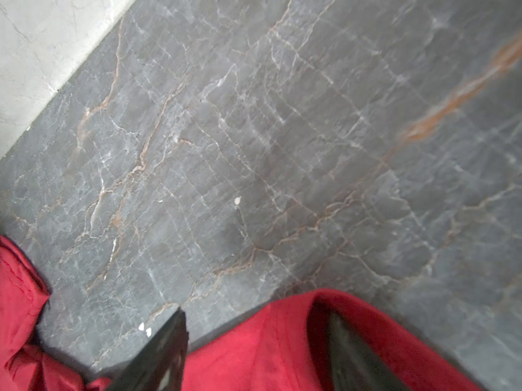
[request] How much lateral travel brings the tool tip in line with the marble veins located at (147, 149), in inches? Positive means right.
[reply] -2.9
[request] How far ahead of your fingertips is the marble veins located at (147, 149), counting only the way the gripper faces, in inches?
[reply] 3.4
